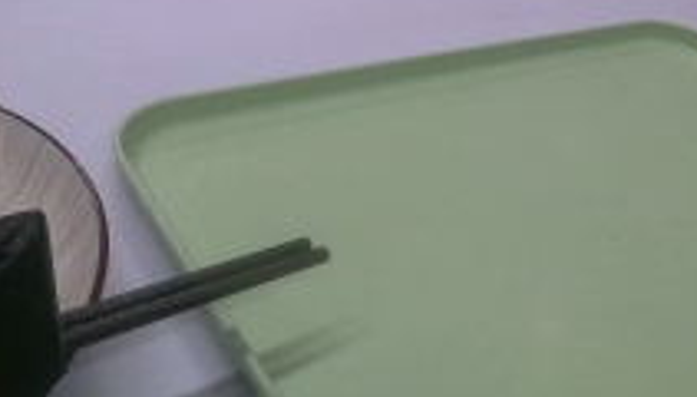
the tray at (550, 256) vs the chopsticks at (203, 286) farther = the tray
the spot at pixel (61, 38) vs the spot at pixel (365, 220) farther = the spot at pixel (61, 38)
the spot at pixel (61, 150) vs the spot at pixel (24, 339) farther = the spot at pixel (61, 150)
